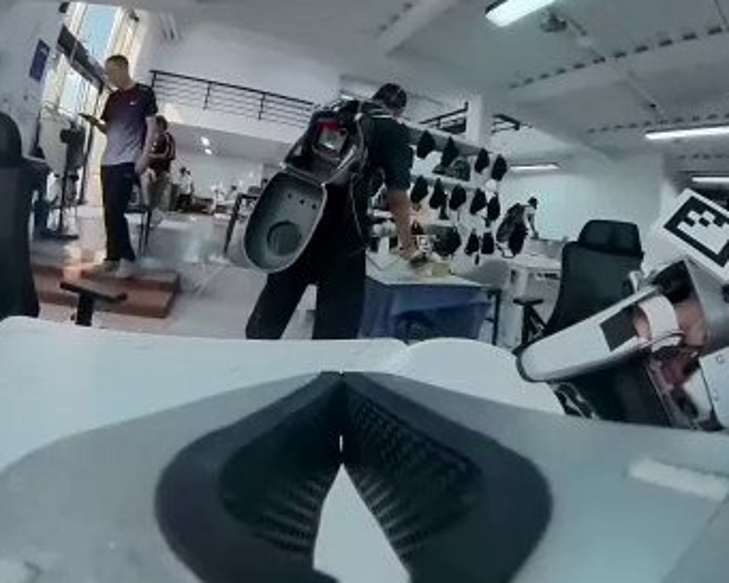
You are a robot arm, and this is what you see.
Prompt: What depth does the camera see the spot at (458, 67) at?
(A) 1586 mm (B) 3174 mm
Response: (B) 3174 mm

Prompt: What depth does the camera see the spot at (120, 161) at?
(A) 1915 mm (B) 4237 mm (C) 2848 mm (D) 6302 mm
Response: (A) 1915 mm

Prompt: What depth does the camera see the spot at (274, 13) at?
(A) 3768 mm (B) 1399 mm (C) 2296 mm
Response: (C) 2296 mm

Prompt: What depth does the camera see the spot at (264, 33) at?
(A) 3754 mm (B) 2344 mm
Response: (B) 2344 mm

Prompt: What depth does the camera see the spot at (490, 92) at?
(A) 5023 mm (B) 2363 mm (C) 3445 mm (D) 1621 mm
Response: (C) 3445 mm

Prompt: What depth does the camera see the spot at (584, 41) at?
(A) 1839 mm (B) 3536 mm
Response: (A) 1839 mm

